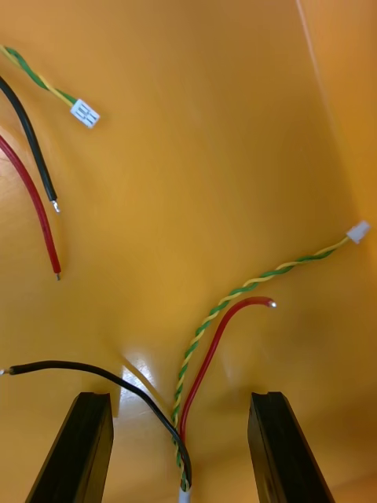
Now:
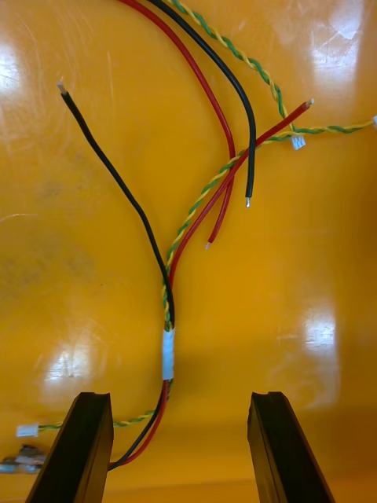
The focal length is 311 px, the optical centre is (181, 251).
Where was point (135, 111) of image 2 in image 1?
out of view
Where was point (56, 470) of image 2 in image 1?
on the gripper
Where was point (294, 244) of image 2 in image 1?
[168, 234]
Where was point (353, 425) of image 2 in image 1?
[363, 416]
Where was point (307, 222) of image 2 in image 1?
[170, 199]
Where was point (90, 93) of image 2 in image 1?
out of view
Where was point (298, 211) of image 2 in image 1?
[149, 191]
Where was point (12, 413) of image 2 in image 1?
out of view
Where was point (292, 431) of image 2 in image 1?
on the gripper
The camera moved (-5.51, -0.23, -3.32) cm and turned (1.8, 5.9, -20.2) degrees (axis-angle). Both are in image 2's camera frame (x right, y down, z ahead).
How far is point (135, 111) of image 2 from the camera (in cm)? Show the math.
Match in image 1: out of view, so can't triangulate
Depth by eye ≈ 10.2 cm
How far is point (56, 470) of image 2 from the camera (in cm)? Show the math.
Match in image 1: it moves with the camera, so can't triangulate
Depth by eye ≈ 7.3 cm
